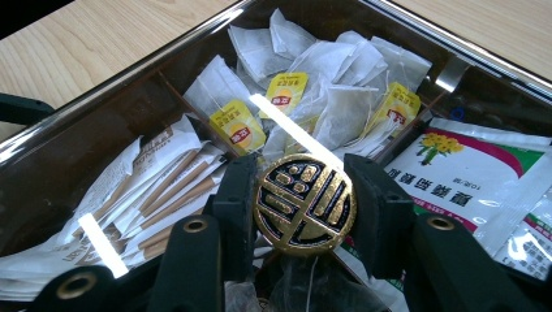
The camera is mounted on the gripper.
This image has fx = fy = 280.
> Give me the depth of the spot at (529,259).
11.2 centimeters
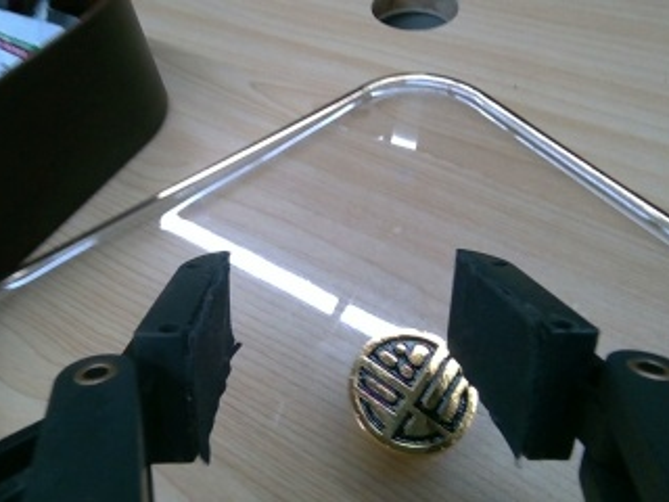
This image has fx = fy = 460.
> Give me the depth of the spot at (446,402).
12.0 centimeters
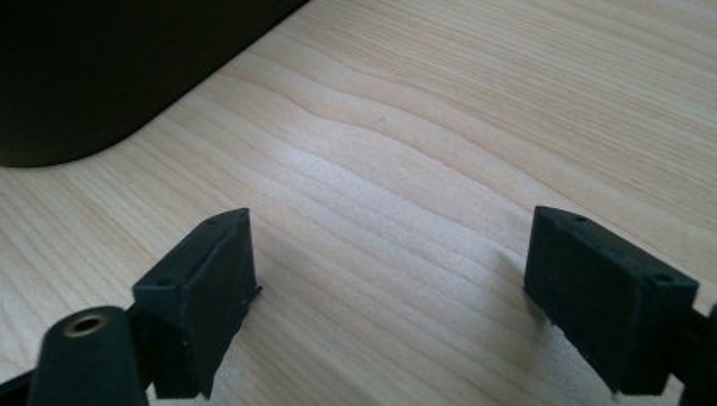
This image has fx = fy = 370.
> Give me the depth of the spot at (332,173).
12.1 centimeters
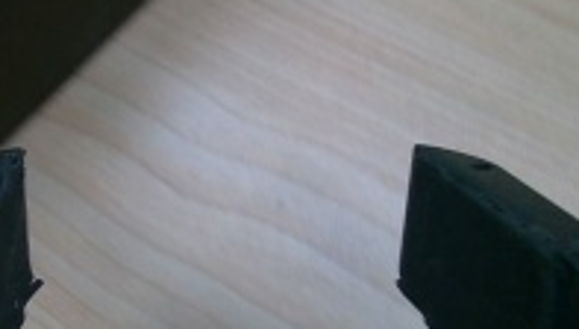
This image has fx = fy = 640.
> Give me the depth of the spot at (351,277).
15.8 centimeters
